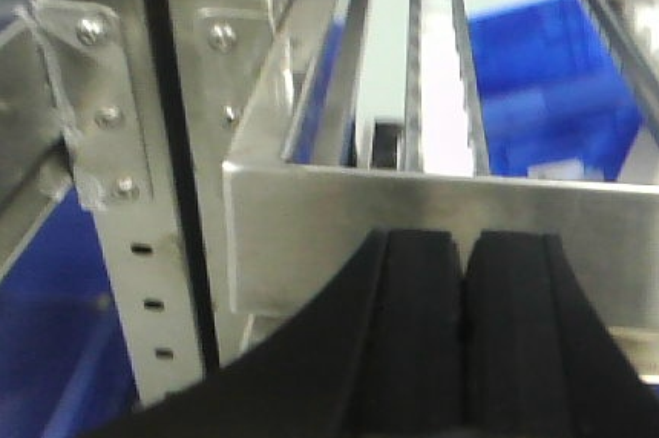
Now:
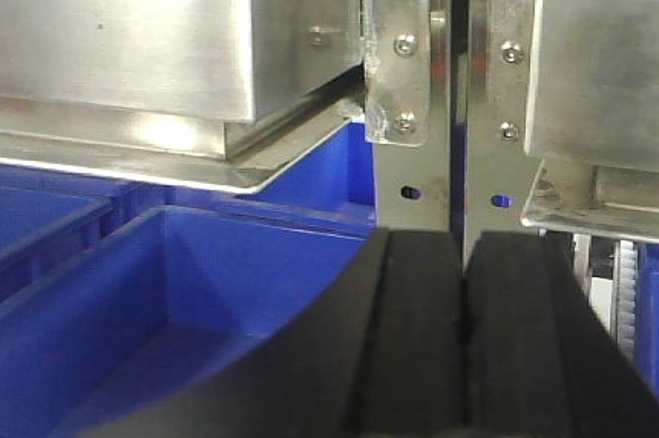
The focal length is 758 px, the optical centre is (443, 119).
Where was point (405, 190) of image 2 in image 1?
[135, 248]
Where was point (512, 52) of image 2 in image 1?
[233, 120]
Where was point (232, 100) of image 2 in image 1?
out of view
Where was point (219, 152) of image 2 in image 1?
out of view
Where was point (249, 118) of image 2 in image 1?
out of view
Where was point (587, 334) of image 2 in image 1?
on the gripper
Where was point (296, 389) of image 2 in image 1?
on the gripper
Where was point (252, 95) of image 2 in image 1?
out of view
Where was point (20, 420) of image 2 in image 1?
out of view
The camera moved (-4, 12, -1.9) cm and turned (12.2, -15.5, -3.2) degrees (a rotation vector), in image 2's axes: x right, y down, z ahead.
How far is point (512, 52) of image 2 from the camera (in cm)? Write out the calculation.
Match in image 1: (233, 120)
Lens distortion: small
Without the rotation = (233, 120) rotated by (-12.2, 15.5, 3.2) degrees = (437, 276)
Disparity in y = 276 - 52 = 224 px
Pixels from centre = 276 - 119 = 157 px
Depth = (focal length · move down - pixels from centre · move ahead) / disparity = (758 · 12 - 157 · (-1.9)) / 224 = (9096 - (-298.3)) / 224 = 9394.3 / 224 = 41.9 cm
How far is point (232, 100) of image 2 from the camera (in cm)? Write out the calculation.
Match in image 1: out of view, so can't triangulate
Depth ≈ 31.4 cm
